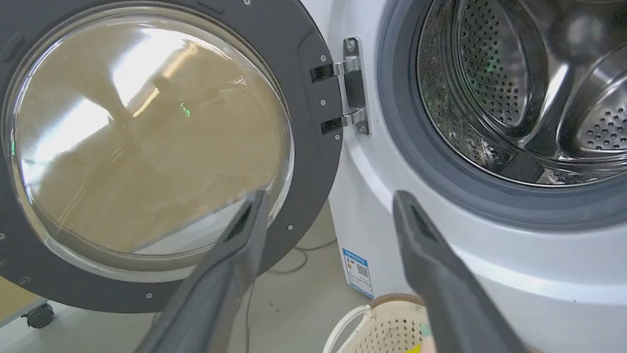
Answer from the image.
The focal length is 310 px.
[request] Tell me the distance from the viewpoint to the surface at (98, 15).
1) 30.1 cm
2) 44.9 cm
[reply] 1
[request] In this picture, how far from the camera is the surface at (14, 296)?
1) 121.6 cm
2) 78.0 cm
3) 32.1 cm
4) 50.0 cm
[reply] 2
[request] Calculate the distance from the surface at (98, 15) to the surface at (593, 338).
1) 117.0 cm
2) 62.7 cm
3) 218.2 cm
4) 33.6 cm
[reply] 2
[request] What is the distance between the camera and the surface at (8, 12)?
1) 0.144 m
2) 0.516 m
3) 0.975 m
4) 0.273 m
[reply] 4
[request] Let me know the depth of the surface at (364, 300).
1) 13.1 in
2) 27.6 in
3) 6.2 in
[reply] 2
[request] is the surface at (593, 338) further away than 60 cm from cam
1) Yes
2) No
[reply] 2
